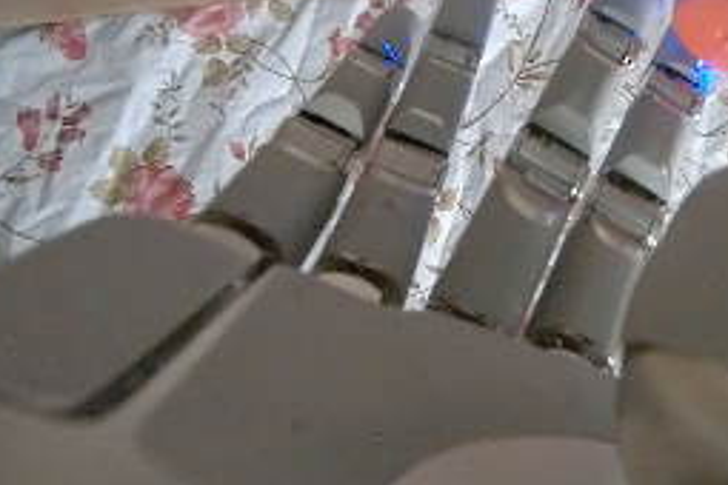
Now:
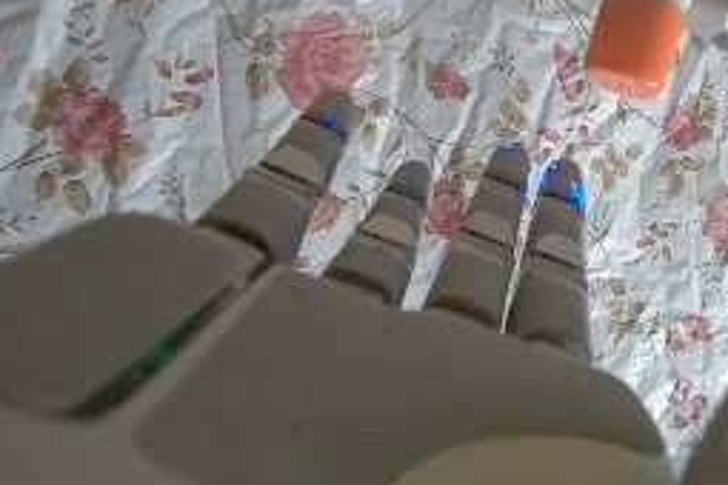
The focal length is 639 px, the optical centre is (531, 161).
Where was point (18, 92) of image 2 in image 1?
[98, 167]
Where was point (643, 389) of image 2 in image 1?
out of view
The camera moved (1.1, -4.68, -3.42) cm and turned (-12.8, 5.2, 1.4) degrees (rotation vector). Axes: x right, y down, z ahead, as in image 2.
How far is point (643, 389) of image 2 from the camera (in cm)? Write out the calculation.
In image 1: out of view, so can't triangulate
Depth ≈ 73.2 cm
